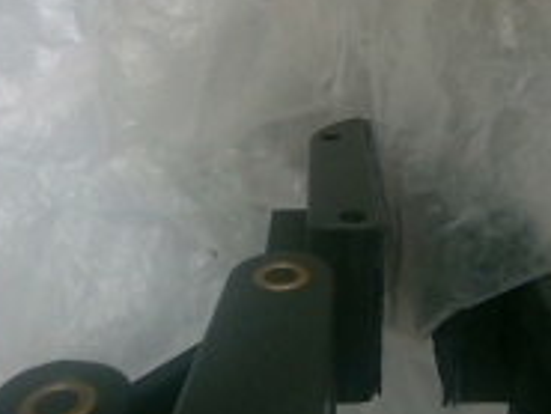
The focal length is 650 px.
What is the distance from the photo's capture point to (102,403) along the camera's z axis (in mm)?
62

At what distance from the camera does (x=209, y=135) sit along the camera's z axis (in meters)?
0.13

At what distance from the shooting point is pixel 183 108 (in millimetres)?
127

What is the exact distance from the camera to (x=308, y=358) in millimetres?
63

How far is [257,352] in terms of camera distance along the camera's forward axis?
64 millimetres

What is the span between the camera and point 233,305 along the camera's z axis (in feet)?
0.23

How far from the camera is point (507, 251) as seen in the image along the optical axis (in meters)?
0.08

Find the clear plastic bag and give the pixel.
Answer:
[165,93]

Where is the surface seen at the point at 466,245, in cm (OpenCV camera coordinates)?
(2.5, 0.5, 8.2)

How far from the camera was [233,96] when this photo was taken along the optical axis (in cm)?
12.6
